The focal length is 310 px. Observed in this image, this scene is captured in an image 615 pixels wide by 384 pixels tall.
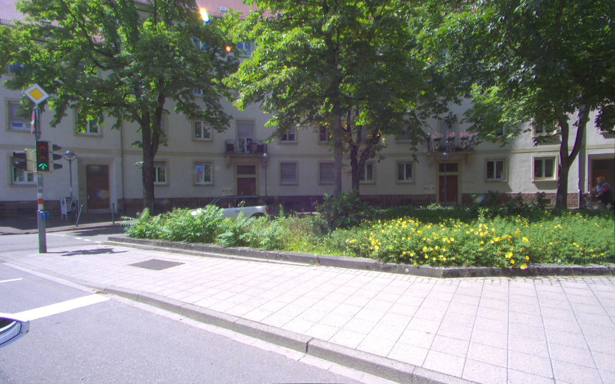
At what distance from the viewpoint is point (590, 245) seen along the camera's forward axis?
4.98 meters

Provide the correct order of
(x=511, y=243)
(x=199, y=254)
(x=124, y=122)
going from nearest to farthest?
(x=511, y=243) < (x=199, y=254) < (x=124, y=122)

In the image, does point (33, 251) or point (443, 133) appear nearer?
point (33, 251)

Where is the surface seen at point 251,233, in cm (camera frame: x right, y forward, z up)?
(-134, 746, -81)

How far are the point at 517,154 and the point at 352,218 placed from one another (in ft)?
68.2

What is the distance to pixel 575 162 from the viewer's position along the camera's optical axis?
2120 cm

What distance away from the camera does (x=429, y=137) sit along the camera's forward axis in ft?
66.5

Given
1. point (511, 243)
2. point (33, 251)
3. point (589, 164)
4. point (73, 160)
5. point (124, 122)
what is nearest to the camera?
point (511, 243)

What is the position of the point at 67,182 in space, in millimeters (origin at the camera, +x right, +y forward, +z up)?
(-14620, 19119, 900)

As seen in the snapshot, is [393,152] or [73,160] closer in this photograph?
[73,160]

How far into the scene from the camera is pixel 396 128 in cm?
925

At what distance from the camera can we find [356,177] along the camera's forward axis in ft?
68.5

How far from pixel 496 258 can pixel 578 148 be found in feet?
62.0

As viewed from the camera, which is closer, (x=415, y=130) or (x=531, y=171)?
(x=415, y=130)

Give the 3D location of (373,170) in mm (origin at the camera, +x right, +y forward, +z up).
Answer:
(5071, 24460, 2069)

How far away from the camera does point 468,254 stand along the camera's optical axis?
509cm

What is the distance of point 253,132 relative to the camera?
2355 centimetres

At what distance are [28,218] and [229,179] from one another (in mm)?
11545

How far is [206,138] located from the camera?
22.7 m

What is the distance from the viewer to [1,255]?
849 cm

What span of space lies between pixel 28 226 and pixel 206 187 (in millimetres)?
9844

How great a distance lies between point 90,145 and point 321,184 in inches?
609

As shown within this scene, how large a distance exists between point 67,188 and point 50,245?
1144 centimetres
